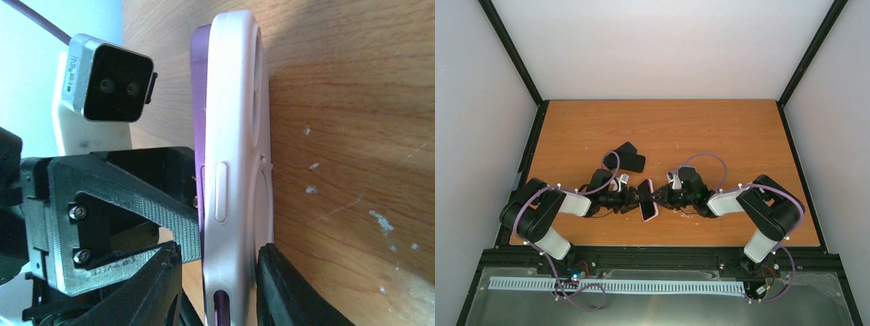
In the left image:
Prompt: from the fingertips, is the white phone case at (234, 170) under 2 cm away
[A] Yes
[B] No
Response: [B] No

